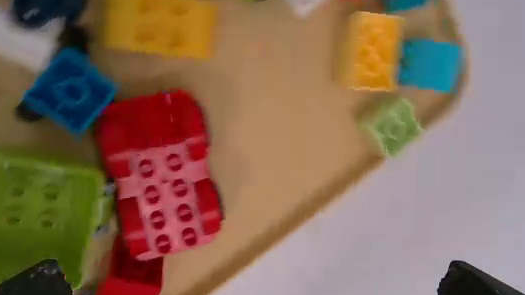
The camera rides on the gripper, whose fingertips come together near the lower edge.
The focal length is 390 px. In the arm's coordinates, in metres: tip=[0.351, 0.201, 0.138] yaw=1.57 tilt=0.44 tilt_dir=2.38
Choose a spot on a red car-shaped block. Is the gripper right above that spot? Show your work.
Red car-shaped block: at (164, 173)
Going straight down, the gripper lands at: (179, 171)
Error right in the image ≈ -0.008 m
Error up in the image ≈ -0.001 m
Image right, in the arm's axes = (cos(yaw), sin(yaw)) = (cos(1.57), sin(1.57)) = (0.001, 1.000)
Image up, in the arm's axes = (-sin(yaw), cos(yaw)) = (-1.000, 0.001)
Move = error right × image right + error up × image up = -0.008 × (0.001, 1.000) + (-0.001) × (-1.000, 0.001) = (0.001, -0.008) m
Target = tip + move = (0.351, 0.201) + (0.001, -0.008) = (0.352, 0.193) m
Distance to move = √(0.001² + (-0.008)²) = 0.008 m
Lined up (within 0.02 m)? 0.008 < 0.02, so yes
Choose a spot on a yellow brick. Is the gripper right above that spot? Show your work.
Yellow brick: at (159, 19)
Going straight down, the gripper lands at: (179, 171)
Error right in the image ≈ -0.008 m
Error up in the image ≈ 0.083 m
Image right, in the arm's axes = (cos(yaw), sin(yaw)) = (cos(1.57), sin(1.57)) = (0.001, 1.000)
Image up, in the arm's axes = (-sin(yaw), cos(yaw)) = (-1.000, 0.001)
Move = error right × image right + error up × image up = -0.008 × (0.001, 1.000) + 0.083 × (-1.000, 0.001) = (-0.083, -0.008) m
Target = tip + move = (0.351, 0.201) + (-0.083, -0.008) = (0.268, 0.193) m
Distance to move = √((-0.083)² + (-0.008)²) = 0.083 m
Lined up (within 0.02 m)? 0.083 ≥ 0.02, so no
